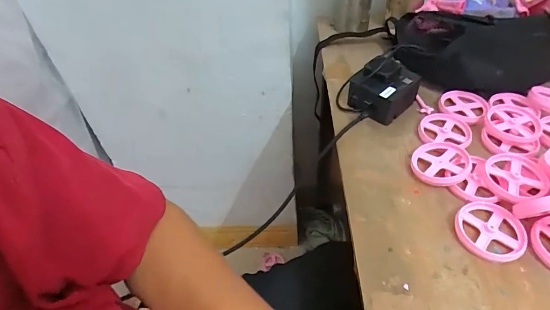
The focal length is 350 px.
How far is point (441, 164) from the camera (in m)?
0.40
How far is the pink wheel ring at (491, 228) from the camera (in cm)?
35.1
